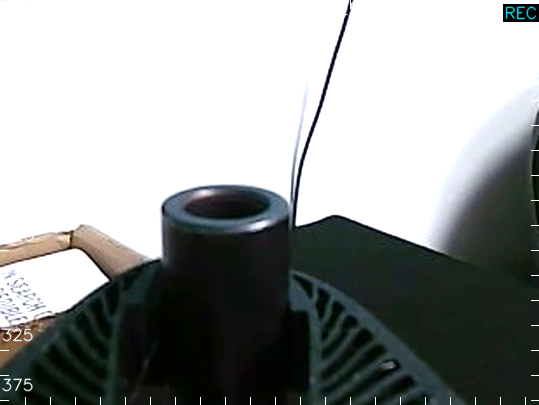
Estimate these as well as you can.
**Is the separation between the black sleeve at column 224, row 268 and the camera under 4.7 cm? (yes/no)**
no

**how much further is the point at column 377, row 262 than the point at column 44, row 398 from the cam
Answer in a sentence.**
The distance from the camera to the point at column 377, row 262 exceeds that to the point at column 44, row 398 by 50.8 cm.

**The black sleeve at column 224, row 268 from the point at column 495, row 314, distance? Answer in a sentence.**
The 3D distance between the black sleeve at column 224, row 268 and the point at column 495, row 314 comes to 43.8 cm.

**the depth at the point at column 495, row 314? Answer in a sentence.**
The distance between the camera and the point at column 495, row 314 comes out to 52.1 cm.

